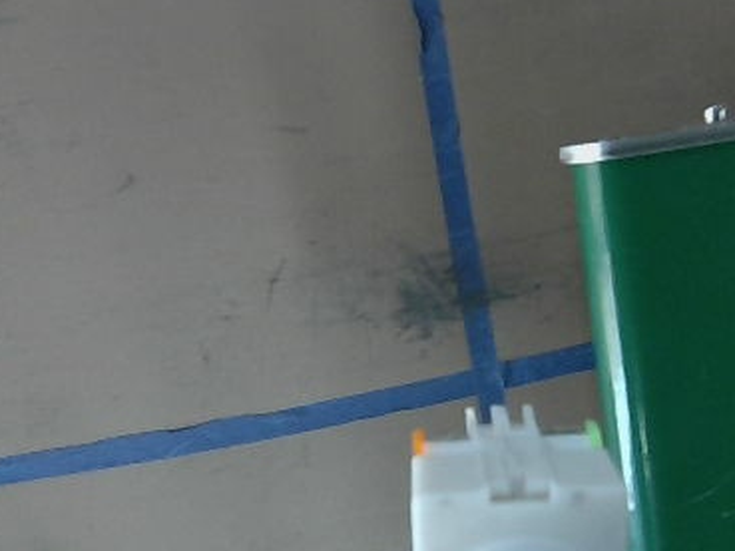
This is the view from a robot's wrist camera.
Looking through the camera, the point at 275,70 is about 0.326 metres away.
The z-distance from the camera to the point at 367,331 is 0.338 metres.
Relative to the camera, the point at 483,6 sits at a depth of 0.323 metres.
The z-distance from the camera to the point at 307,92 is 0.327 metres.
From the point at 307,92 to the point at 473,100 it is 0.059 metres.
